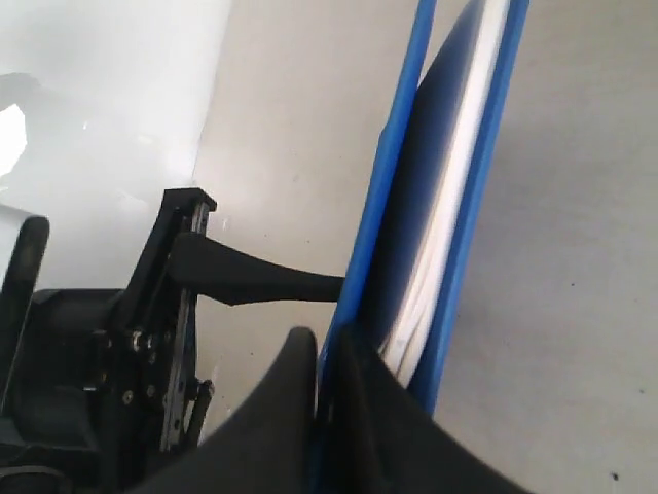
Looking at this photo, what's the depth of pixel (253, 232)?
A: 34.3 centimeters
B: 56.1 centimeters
B
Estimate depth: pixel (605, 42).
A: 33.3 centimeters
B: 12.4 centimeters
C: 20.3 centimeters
C
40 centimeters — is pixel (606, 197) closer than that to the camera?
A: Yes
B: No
A
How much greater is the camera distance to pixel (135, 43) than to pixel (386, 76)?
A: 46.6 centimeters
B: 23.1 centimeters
A
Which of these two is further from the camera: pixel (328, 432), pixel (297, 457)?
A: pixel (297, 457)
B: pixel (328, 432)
B
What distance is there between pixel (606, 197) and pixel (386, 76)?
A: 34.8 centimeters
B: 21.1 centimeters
B
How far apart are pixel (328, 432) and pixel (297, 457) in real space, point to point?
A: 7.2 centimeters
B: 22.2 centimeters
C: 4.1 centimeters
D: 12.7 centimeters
C
